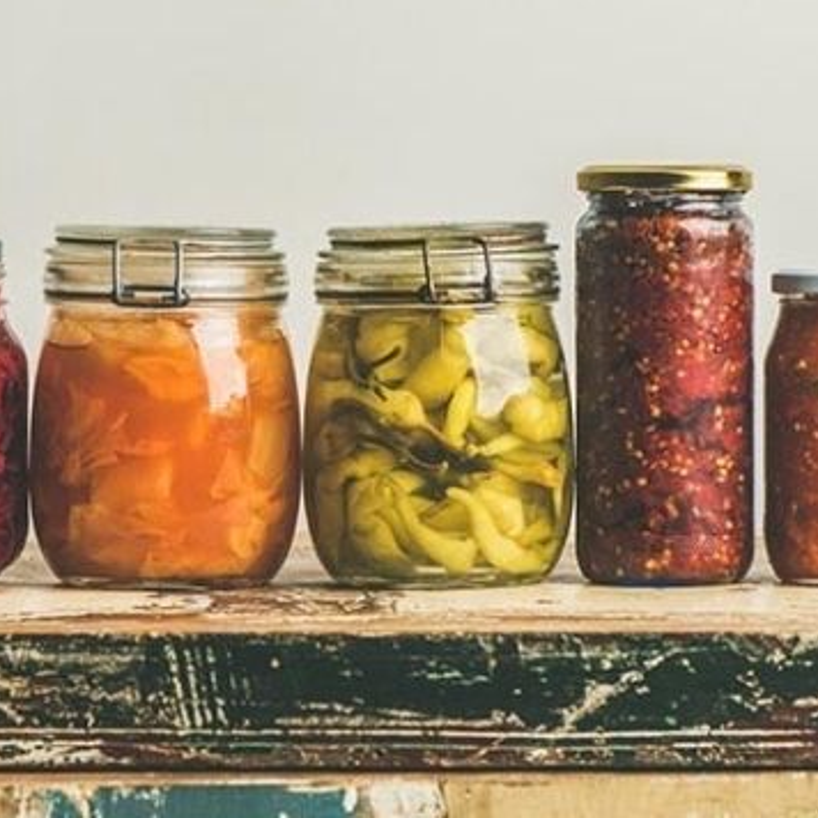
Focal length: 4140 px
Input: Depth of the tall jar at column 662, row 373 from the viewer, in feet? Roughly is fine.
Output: Roughly 5 ft from the viewpoint.
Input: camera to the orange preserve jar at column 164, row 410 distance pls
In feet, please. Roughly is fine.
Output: It's roughly 5 ft from the lens.
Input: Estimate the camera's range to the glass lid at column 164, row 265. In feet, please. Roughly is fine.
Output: Approximately 5 ft.
